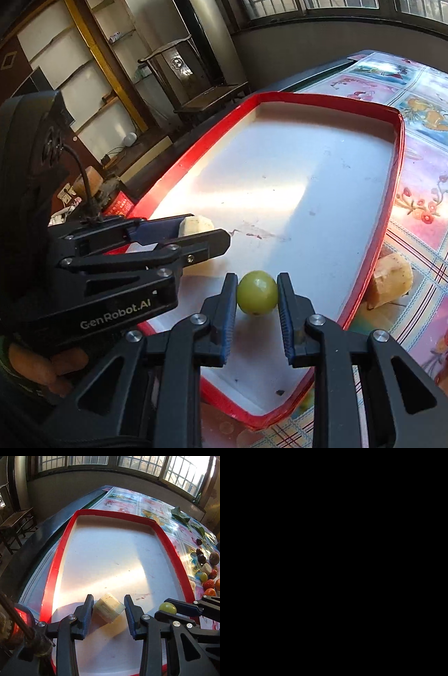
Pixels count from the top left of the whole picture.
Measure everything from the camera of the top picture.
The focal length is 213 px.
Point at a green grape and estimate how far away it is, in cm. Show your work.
Position in the image: (257, 293)
Edges: (257, 270), (257, 315)
Size in pixels = 315 - 270 = 45 px
True size ≈ 2.5 cm
Depth = focal length * true size / size in pixels = 213 * 2.5 / 45 = 11.8 cm
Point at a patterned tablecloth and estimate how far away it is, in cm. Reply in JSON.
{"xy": [430, 172], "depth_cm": 14.4}
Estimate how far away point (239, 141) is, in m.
0.240
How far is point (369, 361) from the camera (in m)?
0.059
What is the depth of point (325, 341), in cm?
6.4
